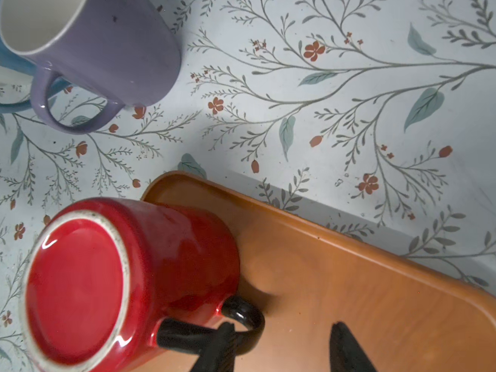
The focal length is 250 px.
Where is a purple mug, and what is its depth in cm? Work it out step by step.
Location: (81, 22)
Edges: (30, 60), (151, 5)
Size in the image = √((151 - 30)² + (60 - 5)²) = 133 px
Real size ≈ 8.8 cm
Depth = focal length · real size / size in the image = 250 · 8.8 / 133 = 16.5 cm
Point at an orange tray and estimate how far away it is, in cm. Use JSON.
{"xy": [445, 343], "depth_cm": 14.6}
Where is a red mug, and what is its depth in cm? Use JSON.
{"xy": [131, 274], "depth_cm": 10.9}
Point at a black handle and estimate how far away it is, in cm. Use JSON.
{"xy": [184, 337], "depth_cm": 11.7}
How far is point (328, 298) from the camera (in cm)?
16.7
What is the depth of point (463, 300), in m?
0.15
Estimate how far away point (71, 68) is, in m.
0.17
